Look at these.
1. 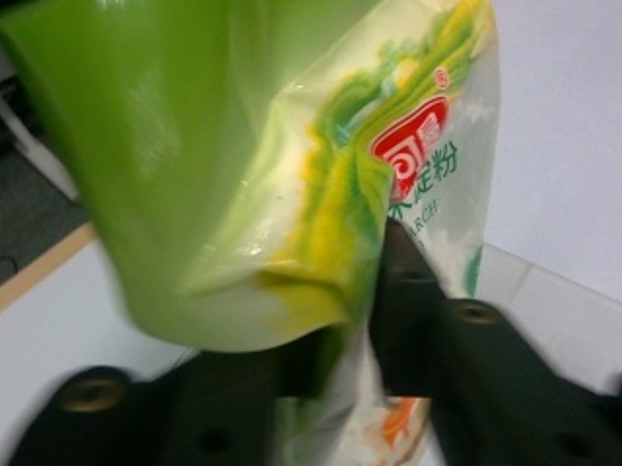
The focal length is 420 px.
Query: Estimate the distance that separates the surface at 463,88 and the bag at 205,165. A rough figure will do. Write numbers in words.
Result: Sixty-six millimetres.
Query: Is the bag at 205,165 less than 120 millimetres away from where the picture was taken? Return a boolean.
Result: True
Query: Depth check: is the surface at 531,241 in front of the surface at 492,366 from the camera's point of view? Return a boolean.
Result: False
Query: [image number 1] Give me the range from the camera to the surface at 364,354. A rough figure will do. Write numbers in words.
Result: Eighty-five millimetres.
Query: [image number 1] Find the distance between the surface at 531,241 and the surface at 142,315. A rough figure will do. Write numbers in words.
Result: Two hundred thirty-eight millimetres.
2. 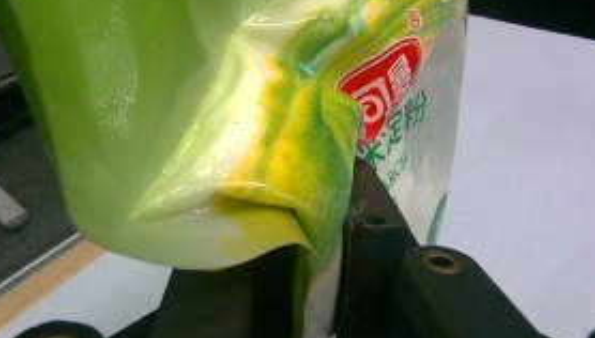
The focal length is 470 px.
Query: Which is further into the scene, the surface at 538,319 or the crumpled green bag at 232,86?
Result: The surface at 538,319.
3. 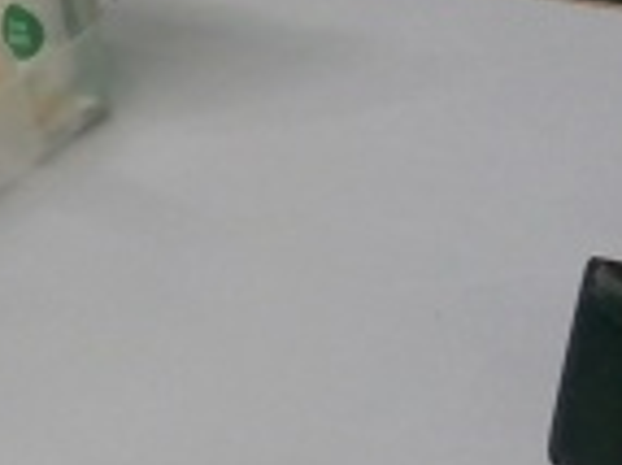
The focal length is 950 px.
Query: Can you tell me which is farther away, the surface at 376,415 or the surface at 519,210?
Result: The surface at 519,210.
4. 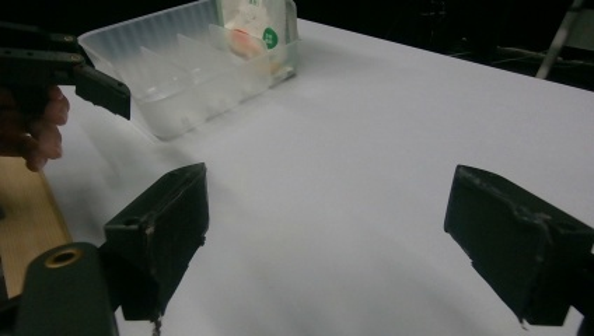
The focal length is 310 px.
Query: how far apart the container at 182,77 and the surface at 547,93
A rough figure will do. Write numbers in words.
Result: Four hundred forty millimetres.
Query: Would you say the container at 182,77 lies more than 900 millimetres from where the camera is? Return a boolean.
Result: False
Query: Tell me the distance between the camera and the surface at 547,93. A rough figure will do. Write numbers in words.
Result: Three hundred fifty-three millimetres.
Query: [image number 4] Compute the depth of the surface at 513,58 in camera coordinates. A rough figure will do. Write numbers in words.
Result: One thousand six hundred sixty-two millimetres.
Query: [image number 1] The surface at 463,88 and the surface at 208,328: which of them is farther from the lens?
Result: The surface at 463,88.
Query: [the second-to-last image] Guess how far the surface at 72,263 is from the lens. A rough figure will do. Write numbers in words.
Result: Three hundred seventy-four millimetres.
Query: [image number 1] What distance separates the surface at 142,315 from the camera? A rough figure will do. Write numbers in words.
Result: Sixty-eight millimetres.
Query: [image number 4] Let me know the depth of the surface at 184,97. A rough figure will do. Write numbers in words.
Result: Three hundred twenty millimetres.
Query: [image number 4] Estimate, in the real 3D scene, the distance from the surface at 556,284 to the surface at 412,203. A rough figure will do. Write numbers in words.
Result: One hundred eighty-eight millimetres.
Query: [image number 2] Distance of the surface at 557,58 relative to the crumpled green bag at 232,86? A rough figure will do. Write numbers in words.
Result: Five hundred seventy-three millimetres.
